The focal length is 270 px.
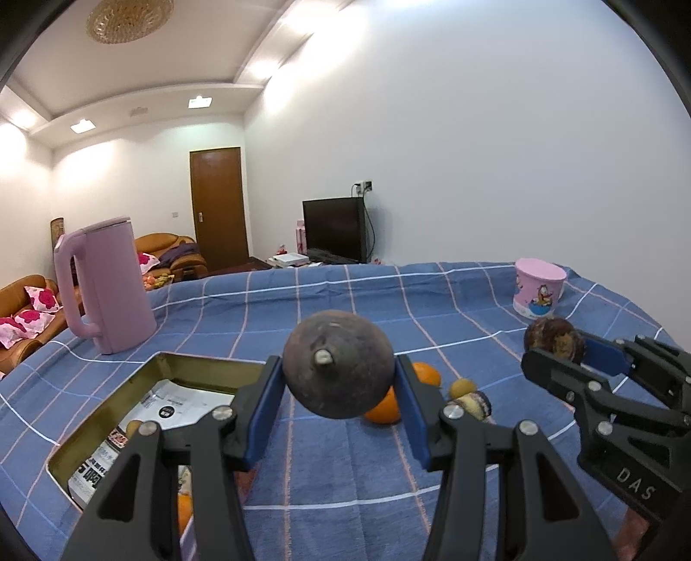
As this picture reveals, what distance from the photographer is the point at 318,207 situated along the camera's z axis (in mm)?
1977

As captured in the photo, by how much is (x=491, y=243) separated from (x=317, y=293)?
993 millimetres

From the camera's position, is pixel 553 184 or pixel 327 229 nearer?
pixel 553 184

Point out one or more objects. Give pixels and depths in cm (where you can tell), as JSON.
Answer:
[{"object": "small fruit", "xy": [134, 427]}, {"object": "stub stem", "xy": [322, 356], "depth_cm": 9.2}, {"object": "pink kettle", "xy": [104, 284]}, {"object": "gold tin tray", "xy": [104, 410]}]

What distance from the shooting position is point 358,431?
0.200 m

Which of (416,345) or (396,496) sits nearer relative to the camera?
(396,496)

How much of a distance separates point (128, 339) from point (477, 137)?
1415 mm

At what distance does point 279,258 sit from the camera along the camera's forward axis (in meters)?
2.292

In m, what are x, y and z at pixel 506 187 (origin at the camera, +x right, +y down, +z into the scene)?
(0.733, -0.470, 0.905)

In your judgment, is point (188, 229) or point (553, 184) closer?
point (553, 184)

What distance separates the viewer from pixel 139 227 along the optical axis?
3118mm

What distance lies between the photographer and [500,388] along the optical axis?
8.78 inches

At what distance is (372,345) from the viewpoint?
0.101m

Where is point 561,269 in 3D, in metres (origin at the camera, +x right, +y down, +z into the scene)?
(0.400, -0.047, 0.346)

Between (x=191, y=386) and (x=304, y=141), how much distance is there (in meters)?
2.530

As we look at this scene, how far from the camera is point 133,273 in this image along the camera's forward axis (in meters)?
0.346

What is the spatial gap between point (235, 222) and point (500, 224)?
4.043 meters

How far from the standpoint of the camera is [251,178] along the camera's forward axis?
3756mm
